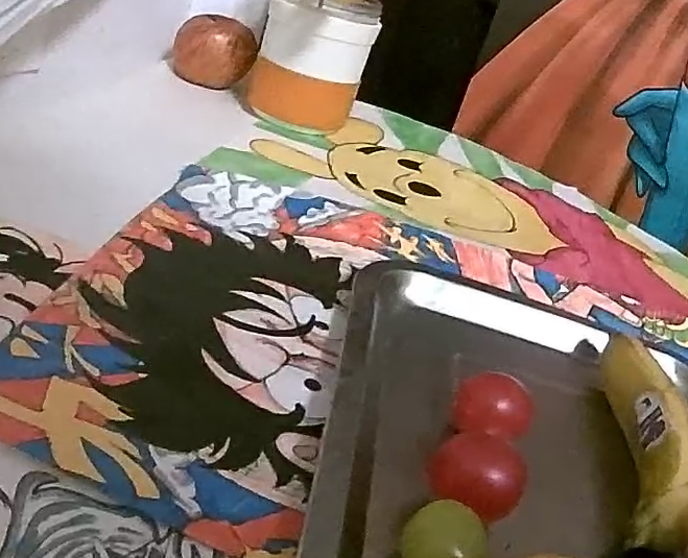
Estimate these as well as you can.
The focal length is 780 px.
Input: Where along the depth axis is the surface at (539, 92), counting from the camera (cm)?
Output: 82.9 cm from the camera.
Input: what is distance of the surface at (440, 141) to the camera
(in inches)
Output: Estimated at 25.0 in.
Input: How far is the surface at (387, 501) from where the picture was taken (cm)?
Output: 25.0 cm or so.
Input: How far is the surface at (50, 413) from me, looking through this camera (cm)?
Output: Depth: 22.8 cm.
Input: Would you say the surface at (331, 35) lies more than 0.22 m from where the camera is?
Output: Yes.
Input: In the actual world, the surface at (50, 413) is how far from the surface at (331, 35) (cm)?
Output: I get 38.6 cm.
